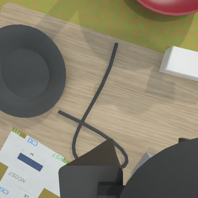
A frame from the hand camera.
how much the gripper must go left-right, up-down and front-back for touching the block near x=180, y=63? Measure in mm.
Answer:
right by 73, up by 87, forward by 69
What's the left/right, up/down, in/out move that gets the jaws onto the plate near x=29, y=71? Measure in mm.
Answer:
left by 168, up by 77, forward by 88
